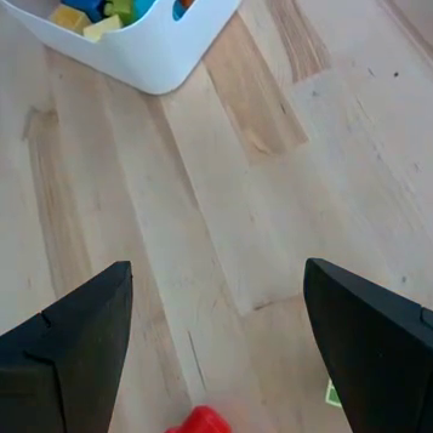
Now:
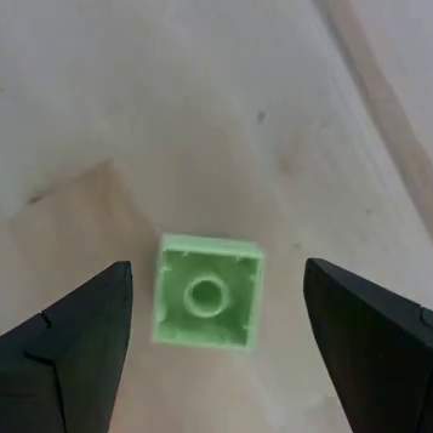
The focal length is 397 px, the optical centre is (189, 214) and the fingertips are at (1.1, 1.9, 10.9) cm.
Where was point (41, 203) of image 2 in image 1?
[262, 311]
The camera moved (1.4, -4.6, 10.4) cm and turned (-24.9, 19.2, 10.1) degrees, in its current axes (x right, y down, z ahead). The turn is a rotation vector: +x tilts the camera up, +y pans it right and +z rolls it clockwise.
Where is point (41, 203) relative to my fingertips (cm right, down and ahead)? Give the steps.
Same point in image 1: (262, 311)
Lens distortion: small
Without the rotation = (262, 311) rotated by (24.9, -19.2, -10.1) degrees = (126, 133)
Shift in x = 126 - 41 = 85 px
Pixels from centre = 126 - 189 = -63 px
Depth = (focal length · move right - pixels from centre · move ahead) / shift = (397 · 1.4 - (-63) · 10.4) / 85 = (555.8 - (-655.2)) / 85 = 1211 / 85 = 14.2 cm
Right of the camera = (x - centre x) · depth / focal length = (41 - 189) · 14.2 / 397 = -5.3 cm
Down from the camera = (y - centre y) · depth / focal length = (203 - 214) · 14.2 / 397 = -0.4 cm
From the fingertips = (right, down, depth) - fingertips = (-5.3, -0.4, 14.2) - (1.1, 1.9, 10.9) = (-6.4, -2.3, 3.3) cm
Between the fingers? no
